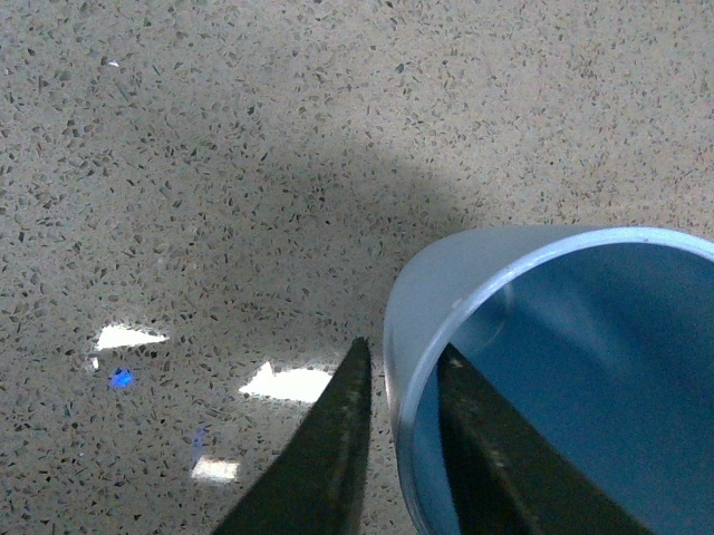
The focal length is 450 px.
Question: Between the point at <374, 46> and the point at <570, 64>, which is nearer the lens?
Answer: The point at <374, 46>.

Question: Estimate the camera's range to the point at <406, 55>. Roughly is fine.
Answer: 0.18 m.

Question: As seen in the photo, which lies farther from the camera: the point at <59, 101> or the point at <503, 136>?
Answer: The point at <503, 136>.

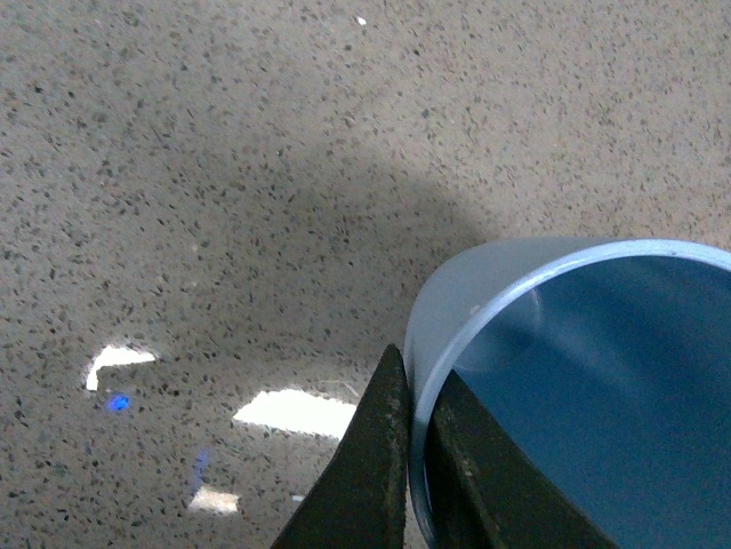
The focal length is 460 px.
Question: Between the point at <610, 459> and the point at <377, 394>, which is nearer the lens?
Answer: The point at <377, 394>.

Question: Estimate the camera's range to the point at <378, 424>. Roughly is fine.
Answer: 0.07 m.

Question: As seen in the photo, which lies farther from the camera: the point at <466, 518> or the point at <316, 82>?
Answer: The point at <316, 82>.

